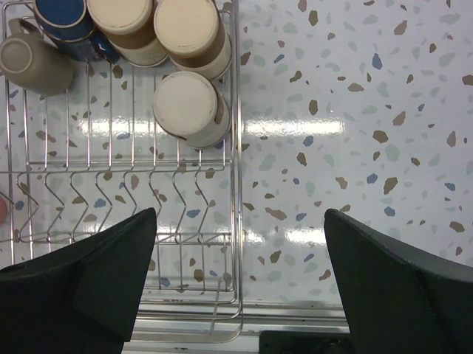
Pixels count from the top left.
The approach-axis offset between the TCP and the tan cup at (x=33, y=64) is 229 millimeters.
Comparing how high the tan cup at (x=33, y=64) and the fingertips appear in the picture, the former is higher.
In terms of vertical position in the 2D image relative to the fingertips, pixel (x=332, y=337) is further down.
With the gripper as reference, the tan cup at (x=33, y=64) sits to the left.
